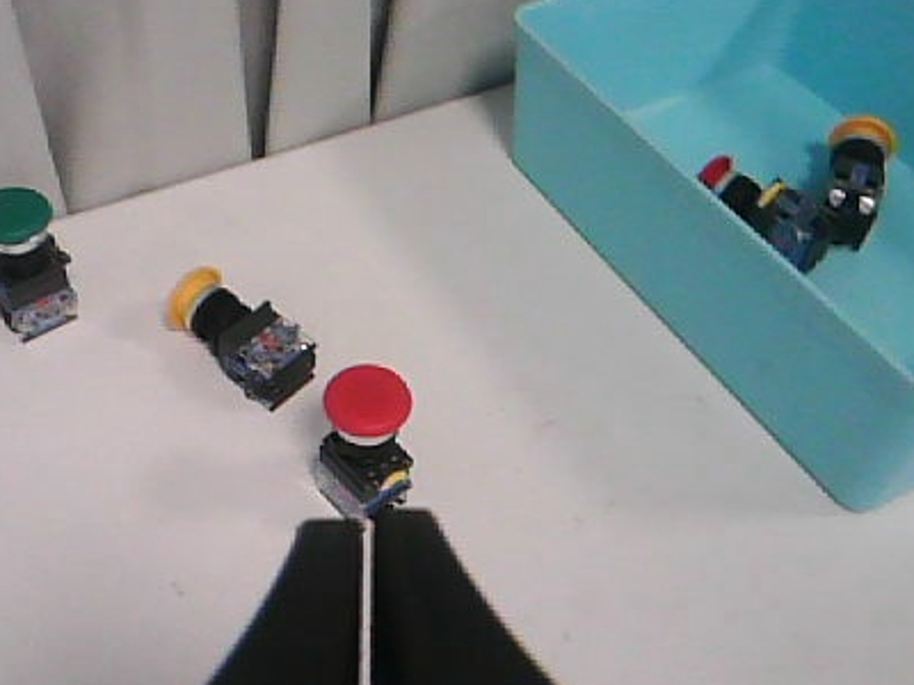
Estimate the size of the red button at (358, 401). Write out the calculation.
Real size ≈ 3.6 cm
Edges: (325, 401), (412, 401)
Apparent size = 412 - 325 = 87 px
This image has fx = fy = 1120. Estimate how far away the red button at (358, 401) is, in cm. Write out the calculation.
Distance = focal length * real size / apparent size = 1120 * 3.6 / 87 = 46.3 cm
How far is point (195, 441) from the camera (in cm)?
54.1
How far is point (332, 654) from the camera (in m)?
0.09
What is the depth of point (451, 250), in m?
0.64
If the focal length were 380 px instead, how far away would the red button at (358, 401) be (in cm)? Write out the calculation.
Distance = focal length * real size / apparent size = 380 * 3.6 / 87 = 15.7 cm
